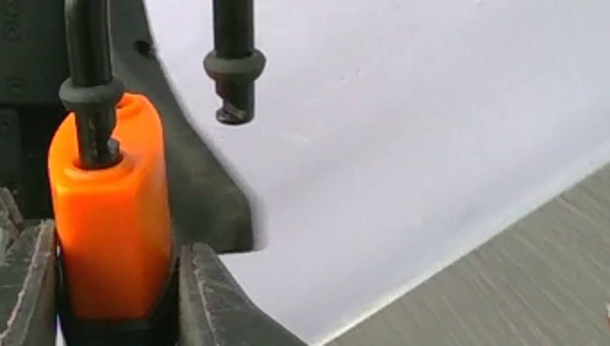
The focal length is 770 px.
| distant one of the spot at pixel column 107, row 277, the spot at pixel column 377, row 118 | spot at pixel column 377, row 118 |
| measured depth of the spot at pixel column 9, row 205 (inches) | 6 |
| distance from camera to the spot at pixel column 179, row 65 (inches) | 26 |
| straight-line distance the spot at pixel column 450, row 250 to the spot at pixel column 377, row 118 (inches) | 6 |
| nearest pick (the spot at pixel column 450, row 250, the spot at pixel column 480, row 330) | spot at pixel column 480, row 330 |
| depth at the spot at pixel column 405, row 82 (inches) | 29 |
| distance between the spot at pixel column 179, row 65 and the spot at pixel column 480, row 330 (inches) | 13 |
